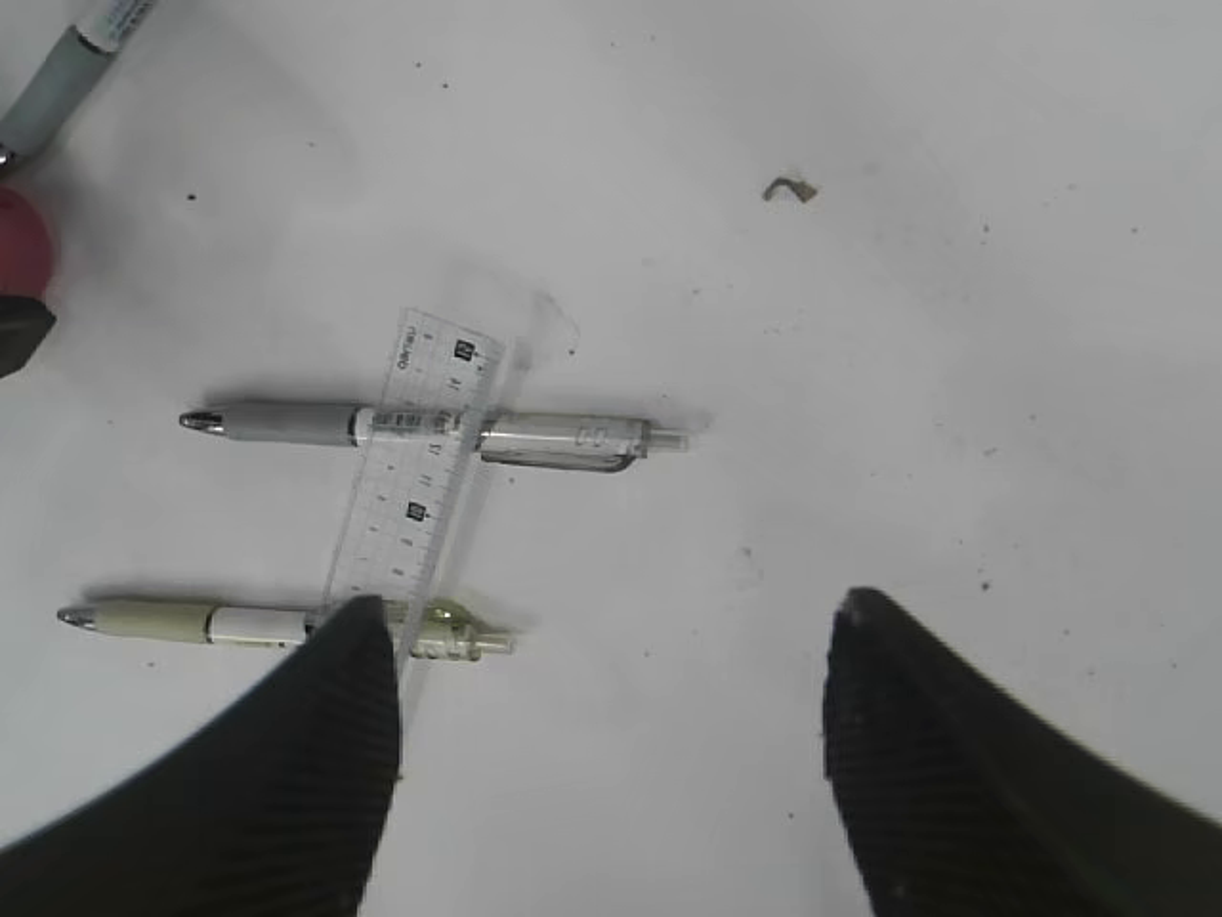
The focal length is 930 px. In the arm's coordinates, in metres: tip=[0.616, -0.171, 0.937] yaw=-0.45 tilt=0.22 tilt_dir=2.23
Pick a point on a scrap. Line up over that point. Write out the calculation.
Scrap: at (800, 190)
Spot straight below the gripper: (696, 346)
Gap right in the picture ≈ 0.025 m
Gap up in the picture ≈ 0.041 m
Picture right, in the arm's axes = (cos(yaw), sin(yaw)) = (cos(-0.45), sin(-0.45)) = (0.900, -0.435)
Picture up, in the arm's axes = (-sin(yaw), cos(yaw)) = (0.435, 0.900)
Move = gap right × picture right + gap up × picture up = 0.025 × (0.900, -0.435) + 0.041 × (0.435, 0.900) = (0.040, 0.026) m
Goal = tip + move = (0.616, -0.171) + (0.040, 0.026) = (0.656, -0.145) m
Distance to move = √(0.040² + 0.026²) = 0.048 m
Lined up before moving (within 0.02 m)? 0.048 ≥ 0.02, so no
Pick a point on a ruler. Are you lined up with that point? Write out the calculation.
Ruler: at (422, 469)
Spot straight below the gripper: (696, 346)
Gap right in the picture ≈ -0.078 m
Gap up in the picture ≈ -0.039 m
Picture right, in the arm's axes = (cos(yaw), sin(yaw)) = (cos(-0.45), sin(-0.45)) = (0.900, -0.435)
Picture up, in the arm's axes = (-sin(yaw), cos(yaw)) = (0.435, 0.900)
Move = gap right × picture right + gap up × picture up = -0.078 × (0.900, -0.435) + (-0.039) × (0.435, 0.900) = (-0.087, -0.001) m
Goal = tip + move = (0.616, -0.171) + (-0.087, -0.001) = (0.529, -0.172) m
Distance to move = √((-0.087)² + (-0.001)²) = 0.087 m
Lined up (within 0.02 m)? 0.087 ≥ 0.02, so no
